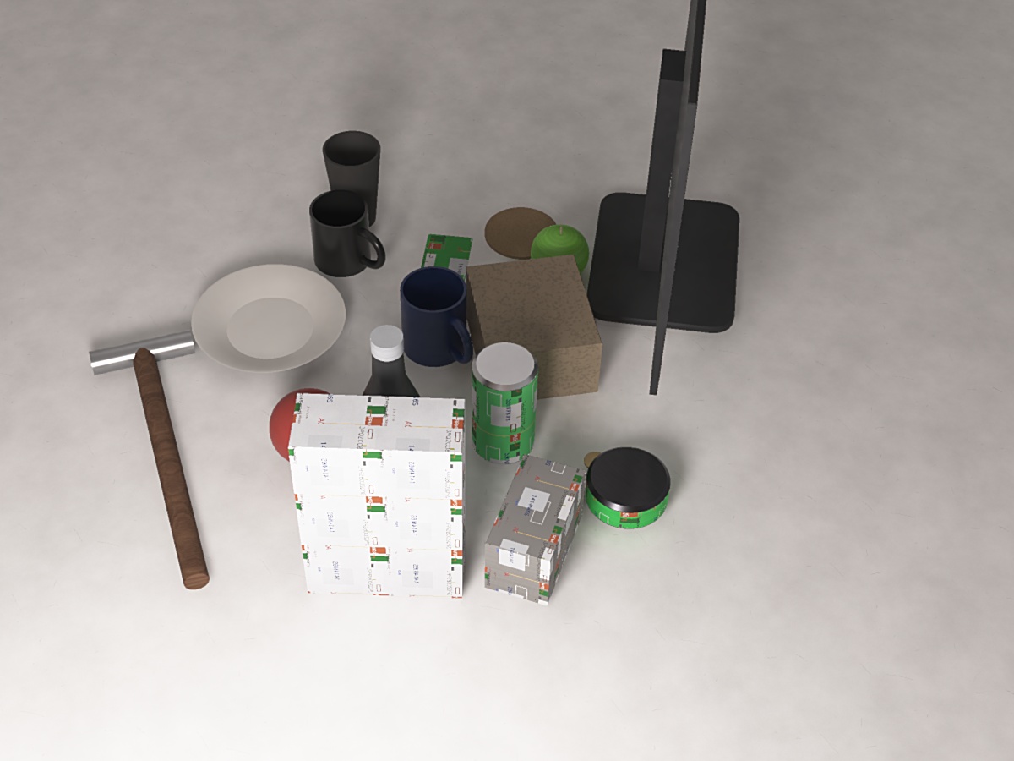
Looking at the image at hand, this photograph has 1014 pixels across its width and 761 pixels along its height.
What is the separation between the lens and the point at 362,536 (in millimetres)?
1393

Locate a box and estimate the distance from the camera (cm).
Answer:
(534,529), 143.0 cm

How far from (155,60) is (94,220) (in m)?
0.325

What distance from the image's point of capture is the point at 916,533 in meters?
1.526

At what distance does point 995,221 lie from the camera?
6.073 feet

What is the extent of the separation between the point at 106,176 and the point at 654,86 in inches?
28.47

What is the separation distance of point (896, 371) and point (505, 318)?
44.2cm

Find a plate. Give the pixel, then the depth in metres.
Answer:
(268, 318), 1.709 metres

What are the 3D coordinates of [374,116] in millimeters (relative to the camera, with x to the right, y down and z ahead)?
(-172, -343, 1968)

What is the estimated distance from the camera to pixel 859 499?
5.102 ft

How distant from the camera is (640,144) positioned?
194.0 cm

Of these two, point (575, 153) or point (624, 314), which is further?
point (575, 153)

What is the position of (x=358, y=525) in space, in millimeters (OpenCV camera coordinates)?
(-135, 132, 1381)

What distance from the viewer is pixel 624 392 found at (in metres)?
1.649

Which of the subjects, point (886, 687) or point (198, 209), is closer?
point (886, 687)

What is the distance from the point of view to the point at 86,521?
4.976 feet

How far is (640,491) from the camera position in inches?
59.51

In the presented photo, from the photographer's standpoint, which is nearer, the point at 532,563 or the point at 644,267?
the point at 532,563

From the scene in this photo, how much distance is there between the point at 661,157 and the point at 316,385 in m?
0.449
